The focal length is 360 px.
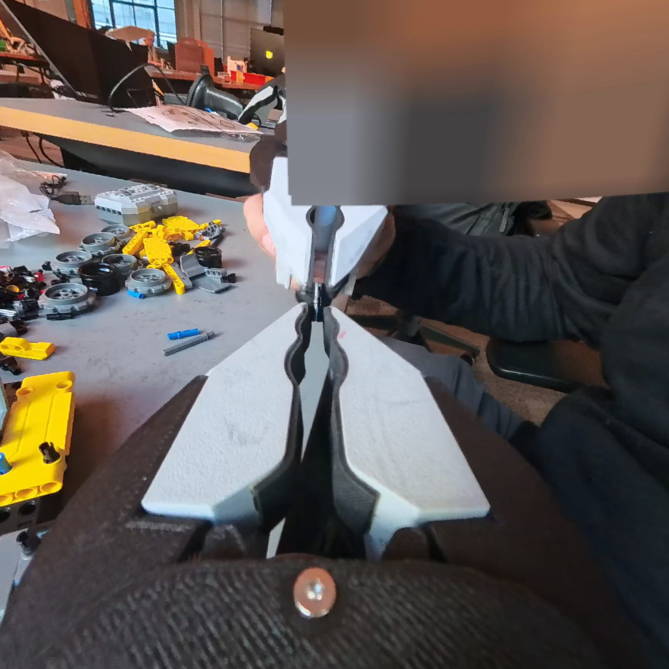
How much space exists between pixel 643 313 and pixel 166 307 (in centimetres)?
34.7

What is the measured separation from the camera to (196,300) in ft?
1.094

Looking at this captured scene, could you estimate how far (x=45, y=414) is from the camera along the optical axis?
0.532 feet

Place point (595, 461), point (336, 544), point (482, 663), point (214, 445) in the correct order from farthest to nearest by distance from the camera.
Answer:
1. point (595, 461)
2. point (336, 544)
3. point (214, 445)
4. point (482, 663)

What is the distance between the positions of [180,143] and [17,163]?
234 mm

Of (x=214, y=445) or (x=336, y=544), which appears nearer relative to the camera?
(x=214, y=445)

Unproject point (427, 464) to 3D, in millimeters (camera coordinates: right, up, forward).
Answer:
(19, -26, 73)

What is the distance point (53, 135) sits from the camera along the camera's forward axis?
24.13 inches

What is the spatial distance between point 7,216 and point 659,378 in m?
0.536

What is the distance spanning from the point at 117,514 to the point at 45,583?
0.012 metres

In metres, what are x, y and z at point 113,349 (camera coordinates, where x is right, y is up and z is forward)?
(-0.165, -0.012, 0.257)

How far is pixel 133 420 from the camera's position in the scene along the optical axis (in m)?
0.208

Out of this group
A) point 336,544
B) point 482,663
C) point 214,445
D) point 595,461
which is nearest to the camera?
point 482,663

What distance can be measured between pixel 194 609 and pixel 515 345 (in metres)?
0.450

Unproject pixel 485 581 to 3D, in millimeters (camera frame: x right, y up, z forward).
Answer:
(21, -36, 51)

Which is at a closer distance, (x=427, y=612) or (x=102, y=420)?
(x=427, y=612)

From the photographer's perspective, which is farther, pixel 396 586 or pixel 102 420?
pixel 102 420

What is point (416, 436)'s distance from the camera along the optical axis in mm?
78

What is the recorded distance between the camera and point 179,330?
0.290m

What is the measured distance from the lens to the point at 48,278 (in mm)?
324

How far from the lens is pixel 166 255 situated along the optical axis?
36.8 cm

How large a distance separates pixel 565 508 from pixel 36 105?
39.83 inches

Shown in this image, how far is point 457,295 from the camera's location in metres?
0.384
